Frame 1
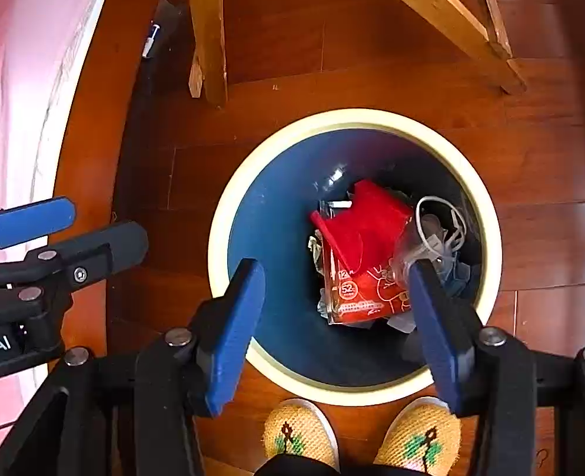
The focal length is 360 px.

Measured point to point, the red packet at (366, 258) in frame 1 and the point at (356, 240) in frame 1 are 0.023 m apart.
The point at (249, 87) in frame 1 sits 0.598 m from the camera.
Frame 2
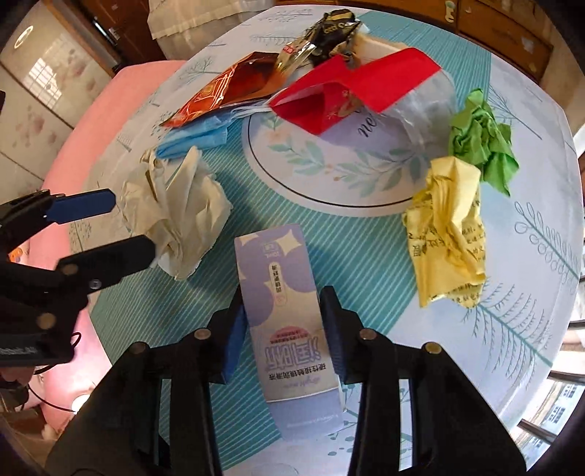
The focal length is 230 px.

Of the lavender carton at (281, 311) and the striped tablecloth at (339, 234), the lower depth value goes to the lavender carton.
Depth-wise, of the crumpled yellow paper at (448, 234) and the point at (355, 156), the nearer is the crumpled yellow paper at (448, 234).
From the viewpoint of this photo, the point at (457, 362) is 0.090 m away.
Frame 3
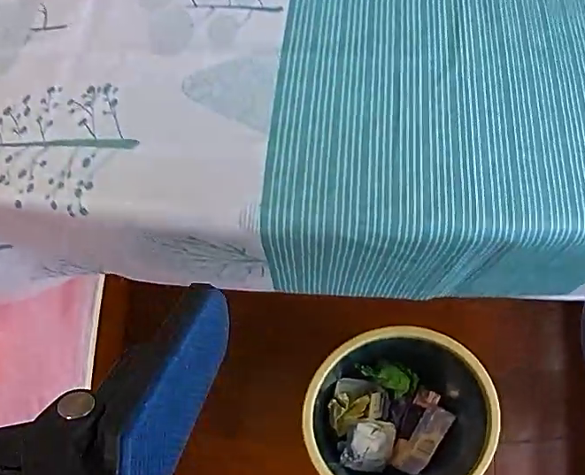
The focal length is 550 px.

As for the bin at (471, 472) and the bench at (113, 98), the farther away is the bin.
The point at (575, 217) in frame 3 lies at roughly 0.268 m from the camera.
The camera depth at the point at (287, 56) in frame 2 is 0.173 m.
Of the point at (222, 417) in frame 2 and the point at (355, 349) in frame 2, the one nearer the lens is the point at (355, 349) in frame 2.
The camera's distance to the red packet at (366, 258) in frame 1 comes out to 0.389 m.
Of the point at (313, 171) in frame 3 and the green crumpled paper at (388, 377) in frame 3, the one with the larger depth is the green crumpled paper at (388, 377) in frame 3.
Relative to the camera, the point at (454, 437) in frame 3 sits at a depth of 0.742 m.
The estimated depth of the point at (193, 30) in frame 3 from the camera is 0.315 m.
